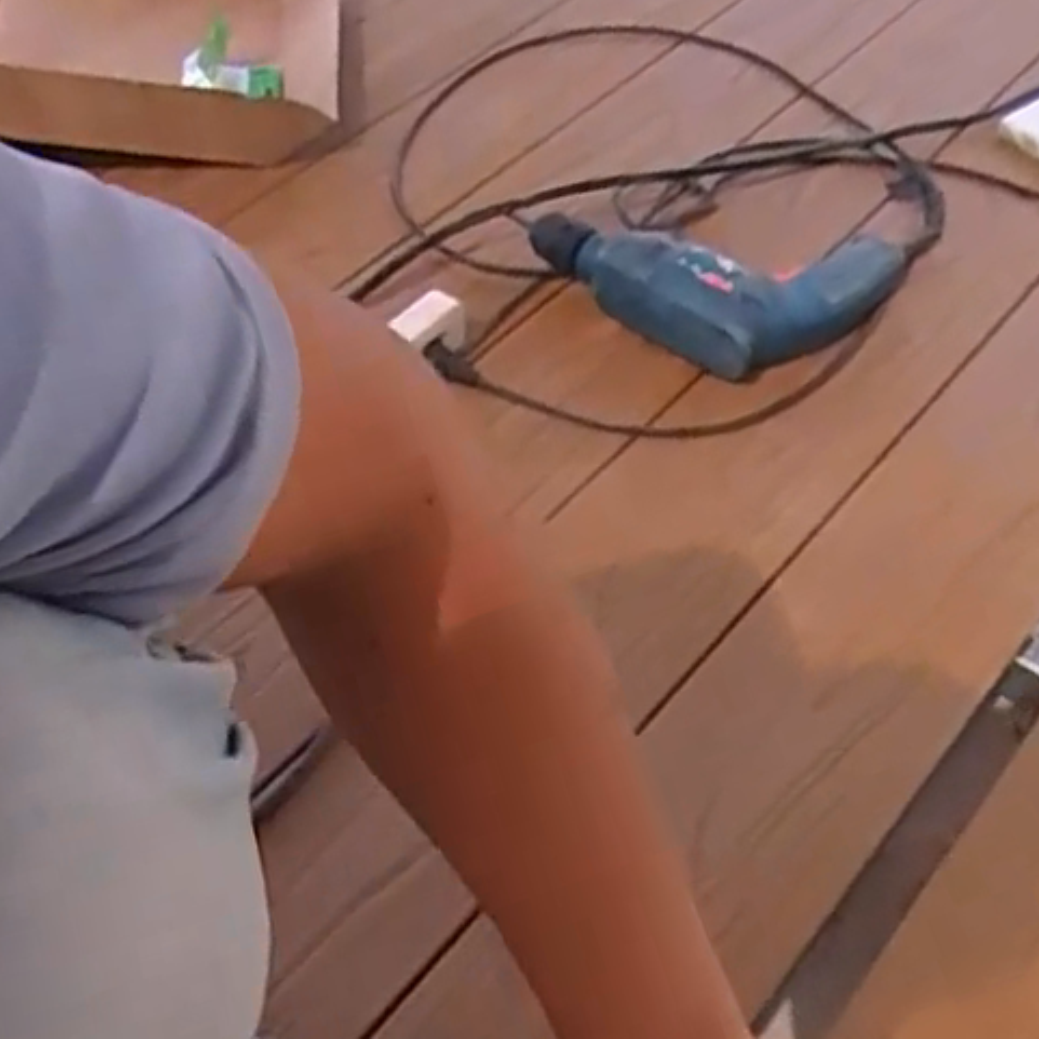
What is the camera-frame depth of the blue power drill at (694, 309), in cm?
99.6
